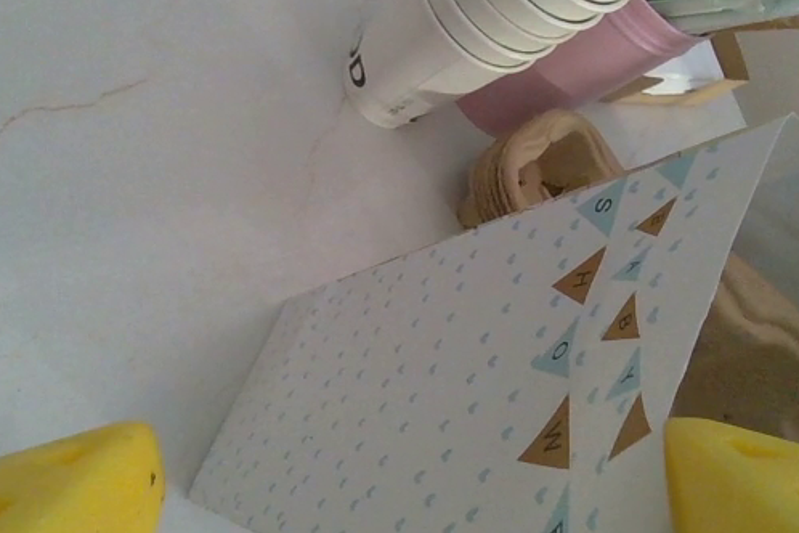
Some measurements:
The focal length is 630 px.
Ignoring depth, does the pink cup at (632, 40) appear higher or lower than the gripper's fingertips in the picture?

Higher.

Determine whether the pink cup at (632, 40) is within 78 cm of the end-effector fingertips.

Yes.

